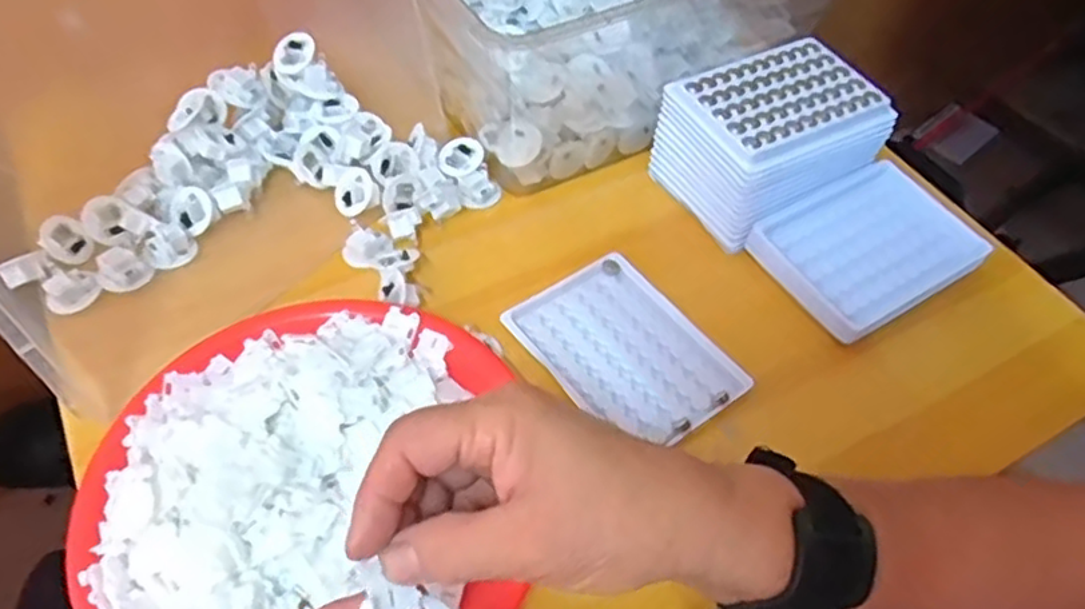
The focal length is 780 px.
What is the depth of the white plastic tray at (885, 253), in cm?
51.1
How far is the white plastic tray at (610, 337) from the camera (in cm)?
47.5
